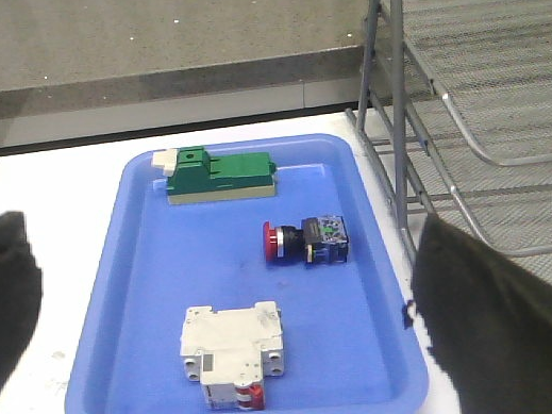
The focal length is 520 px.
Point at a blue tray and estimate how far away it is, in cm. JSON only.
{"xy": [171, 259], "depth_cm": 51.1}
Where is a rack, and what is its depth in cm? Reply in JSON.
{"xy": [473, 56], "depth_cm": 46.2}
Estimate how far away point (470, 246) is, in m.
0.081
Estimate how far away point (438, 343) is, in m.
0.091
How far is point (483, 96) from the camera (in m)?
0.410
